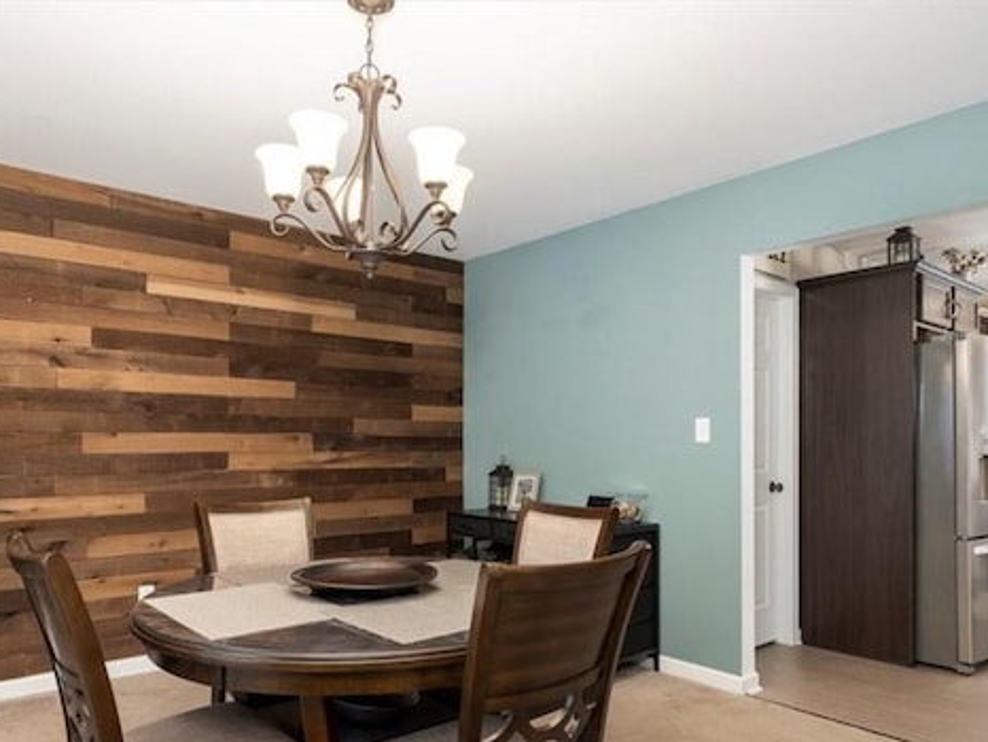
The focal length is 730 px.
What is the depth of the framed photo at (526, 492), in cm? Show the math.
Edge pixels: (517, 473), (517, 512)
Physical size ≈ 23.5 cm
Size in pixels = 512 - 473 = 39 px
Depth = focal length * physical size / size in pixels = 730 * 23.5 / 39 = 439.9 cm
